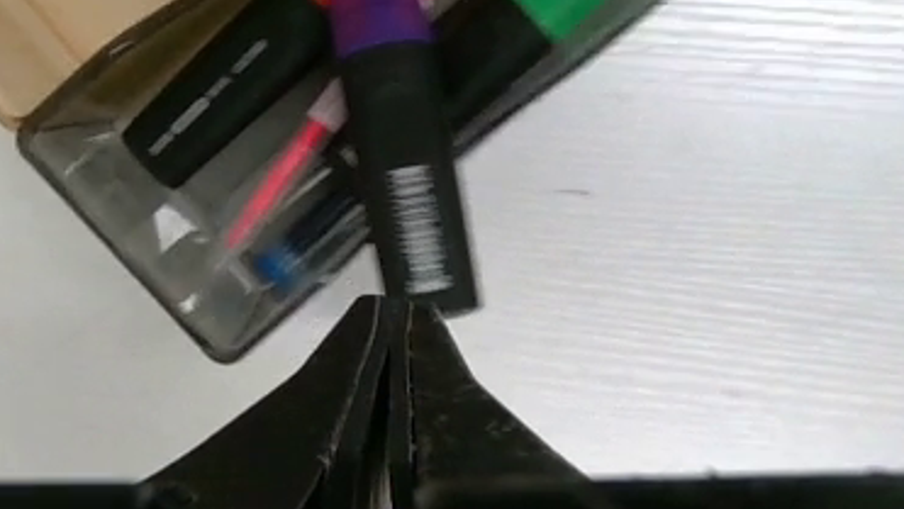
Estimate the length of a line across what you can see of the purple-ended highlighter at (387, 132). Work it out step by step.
Physical size ≈ 2.6 cm
Endpoints: (352, 138), (448, 122)
Size in the image = √((448 − 352)² + (138 − 122)²) = 97 px
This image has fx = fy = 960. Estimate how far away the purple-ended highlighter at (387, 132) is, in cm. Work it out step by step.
Depth = focal length × physical size / size in the image = 960 × 2.6 / 97 = 25.7 cm
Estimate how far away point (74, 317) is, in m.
0.309
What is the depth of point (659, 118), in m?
0.297
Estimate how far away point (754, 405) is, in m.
0.304
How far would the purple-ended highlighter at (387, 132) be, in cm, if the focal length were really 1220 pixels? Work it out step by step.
Depth = focal length × physical size / size in the image = 1220 × 2.6 / 97 = 32.7 cm
